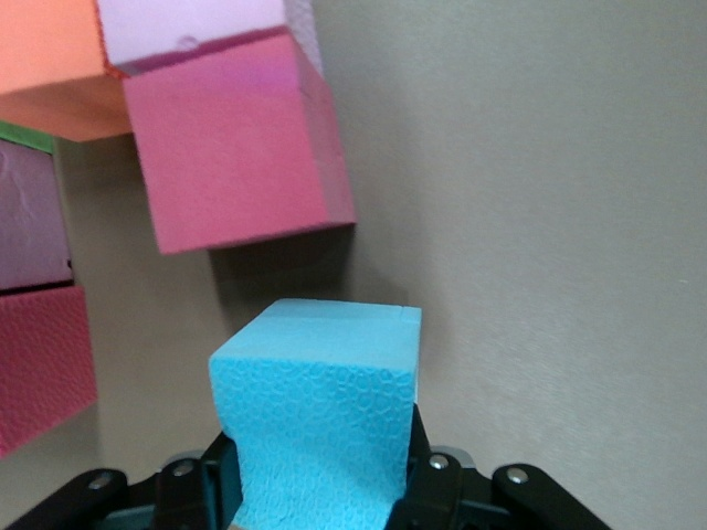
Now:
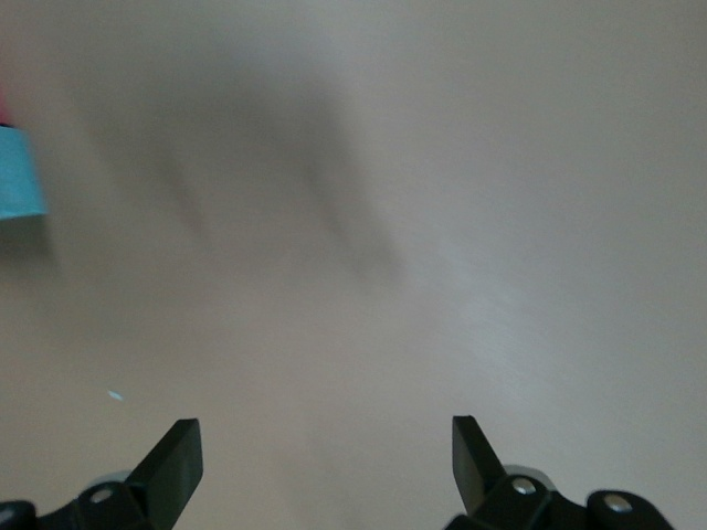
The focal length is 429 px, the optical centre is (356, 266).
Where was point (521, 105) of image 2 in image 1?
out of view
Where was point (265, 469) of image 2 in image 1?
out of view
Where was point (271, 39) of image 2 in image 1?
out of view
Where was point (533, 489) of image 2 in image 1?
on the gripper
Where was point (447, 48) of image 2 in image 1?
out of view
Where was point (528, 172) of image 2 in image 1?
out of view
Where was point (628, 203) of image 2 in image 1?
out of view
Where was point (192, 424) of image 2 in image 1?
on the gripper
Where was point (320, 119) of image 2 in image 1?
out of view
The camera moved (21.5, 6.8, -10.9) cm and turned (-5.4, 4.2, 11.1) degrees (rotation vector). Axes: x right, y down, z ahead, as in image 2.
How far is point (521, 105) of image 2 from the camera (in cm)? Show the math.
In image 1: out of view, so can't triangulate
Depth by eye ≈ 28.3 cm
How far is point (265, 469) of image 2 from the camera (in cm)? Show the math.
In image 1: out of view, so can't triangulate
Depth by eye ≈ 33.9 cm
